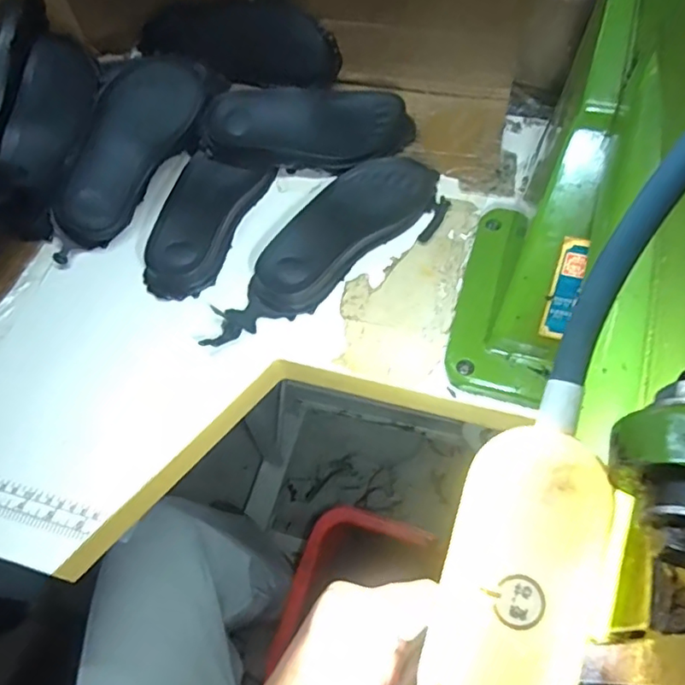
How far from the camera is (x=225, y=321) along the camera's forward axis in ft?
1.65

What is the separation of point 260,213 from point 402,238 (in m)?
0.14

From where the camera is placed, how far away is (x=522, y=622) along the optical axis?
12.8 cm

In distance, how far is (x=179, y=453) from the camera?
448mm

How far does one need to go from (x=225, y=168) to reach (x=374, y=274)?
200 mm

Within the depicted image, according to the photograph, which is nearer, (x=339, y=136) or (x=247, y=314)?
(x=247, y=314)

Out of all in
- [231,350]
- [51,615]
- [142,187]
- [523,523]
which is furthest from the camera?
[51,615]

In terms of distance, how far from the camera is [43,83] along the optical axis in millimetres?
584

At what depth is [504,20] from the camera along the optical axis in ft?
1.93

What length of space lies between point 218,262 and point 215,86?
209 millimetres

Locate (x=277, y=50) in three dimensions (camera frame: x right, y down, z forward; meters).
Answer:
(-0.070, -0.312, 0.618)

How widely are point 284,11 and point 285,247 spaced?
0.889 ft

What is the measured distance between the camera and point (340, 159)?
58.9cm

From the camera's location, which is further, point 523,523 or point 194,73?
point 194,73

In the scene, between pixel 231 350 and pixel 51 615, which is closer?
pixel 231 350

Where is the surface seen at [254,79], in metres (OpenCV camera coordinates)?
(-0.097, -0.288, 0.634)

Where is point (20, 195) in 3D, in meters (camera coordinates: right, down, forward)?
(-0.292, -0.134, 0.524)

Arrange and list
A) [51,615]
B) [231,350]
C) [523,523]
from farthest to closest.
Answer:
1. [51,615]
2. [231,350]
3. [523,523]

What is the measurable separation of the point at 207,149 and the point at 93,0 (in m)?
0.22

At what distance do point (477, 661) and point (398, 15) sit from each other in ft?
2.06

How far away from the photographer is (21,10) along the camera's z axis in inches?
22.17

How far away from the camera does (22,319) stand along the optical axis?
1.737 feet

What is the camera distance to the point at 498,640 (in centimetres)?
12.8
